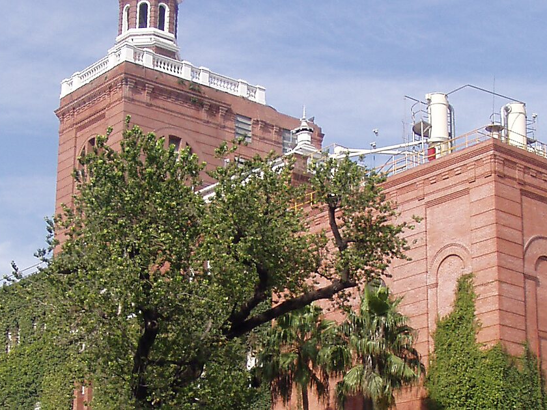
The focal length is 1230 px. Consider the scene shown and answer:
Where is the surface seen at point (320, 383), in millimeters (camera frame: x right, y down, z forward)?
(1518, 5749, 39535)

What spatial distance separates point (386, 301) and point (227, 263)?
650cm

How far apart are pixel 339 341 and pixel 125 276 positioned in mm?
8679

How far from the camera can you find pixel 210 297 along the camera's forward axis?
3456 cm

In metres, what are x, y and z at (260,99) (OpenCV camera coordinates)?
(-0.69, -5.74, 67.23)

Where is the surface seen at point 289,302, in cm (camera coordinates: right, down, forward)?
(47, 290, 3638)

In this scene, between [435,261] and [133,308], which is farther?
[435,261]

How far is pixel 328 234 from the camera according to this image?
48.5 meters

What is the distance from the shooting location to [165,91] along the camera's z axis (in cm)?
6255

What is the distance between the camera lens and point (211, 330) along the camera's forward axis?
34.9 metres

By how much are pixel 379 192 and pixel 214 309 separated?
23.3 ft

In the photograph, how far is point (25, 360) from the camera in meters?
63.2

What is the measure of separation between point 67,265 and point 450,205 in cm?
1472

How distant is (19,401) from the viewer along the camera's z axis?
62.9m

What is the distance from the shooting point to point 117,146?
62025 millimetres

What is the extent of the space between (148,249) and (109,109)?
28798mm

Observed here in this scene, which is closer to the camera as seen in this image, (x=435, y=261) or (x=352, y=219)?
(x=352, y=219)

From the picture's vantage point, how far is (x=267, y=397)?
4821cm

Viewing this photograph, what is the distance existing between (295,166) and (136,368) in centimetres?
2339

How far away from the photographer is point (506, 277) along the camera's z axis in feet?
137

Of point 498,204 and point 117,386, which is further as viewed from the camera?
point 498,204
